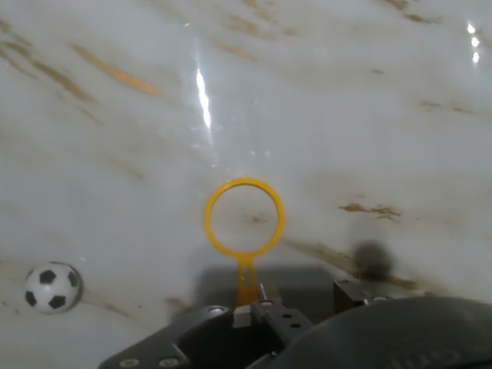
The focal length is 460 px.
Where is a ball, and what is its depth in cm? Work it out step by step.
Location: (53, 281)
Endpoints: (53, 262), (53, 313)
Size in the image = 313 − 262 = 51 px
Physical size ≈ 3.3 cm
Depth = focal length × physical size / size in the image = 460 × 3.3 / 51 = 29.8 cm
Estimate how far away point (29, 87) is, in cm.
33.2
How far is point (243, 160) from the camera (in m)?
0.341
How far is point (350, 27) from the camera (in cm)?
34.2
